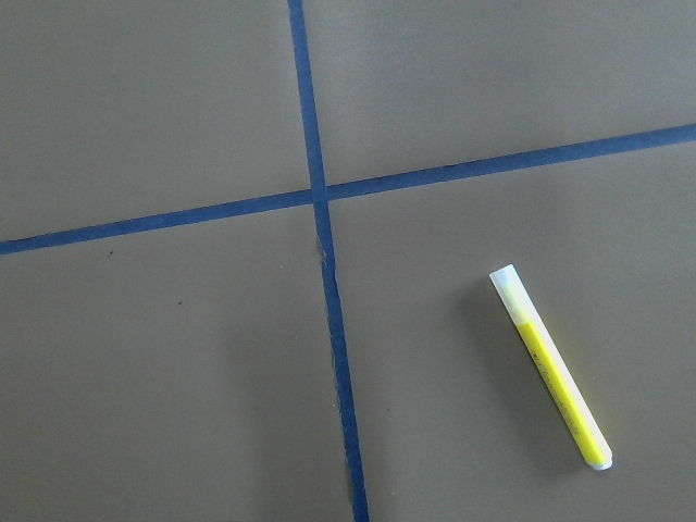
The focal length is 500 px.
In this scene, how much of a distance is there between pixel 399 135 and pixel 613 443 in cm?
23.5

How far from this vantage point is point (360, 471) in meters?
0.331

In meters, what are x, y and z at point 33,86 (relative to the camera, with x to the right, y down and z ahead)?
(-0.241, -0.132, 0.382)

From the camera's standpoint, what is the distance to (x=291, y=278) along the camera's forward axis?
0.343 m

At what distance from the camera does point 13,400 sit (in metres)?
0.374

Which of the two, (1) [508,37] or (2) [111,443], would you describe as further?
(2) [111,443]

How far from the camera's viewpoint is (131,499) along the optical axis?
0.356 m

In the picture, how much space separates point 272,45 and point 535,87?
0.181 metres

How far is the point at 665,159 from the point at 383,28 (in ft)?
0.650

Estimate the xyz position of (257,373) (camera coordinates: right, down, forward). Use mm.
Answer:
(-63, 78, 345)

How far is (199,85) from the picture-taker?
1.182 ft

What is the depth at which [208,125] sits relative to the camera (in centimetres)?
35.8

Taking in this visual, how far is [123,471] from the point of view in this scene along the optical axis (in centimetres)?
35.8

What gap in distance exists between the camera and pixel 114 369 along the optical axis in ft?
1.187

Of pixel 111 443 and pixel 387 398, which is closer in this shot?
pixel 387 398

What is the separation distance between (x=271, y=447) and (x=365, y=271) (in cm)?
13.6

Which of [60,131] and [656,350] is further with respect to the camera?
[60,131]

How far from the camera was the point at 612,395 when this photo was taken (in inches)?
12.13

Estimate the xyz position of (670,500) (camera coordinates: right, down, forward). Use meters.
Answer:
(0.193, 0.145, 0.300)

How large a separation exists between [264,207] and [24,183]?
192 mm

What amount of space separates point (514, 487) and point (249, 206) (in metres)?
0.253
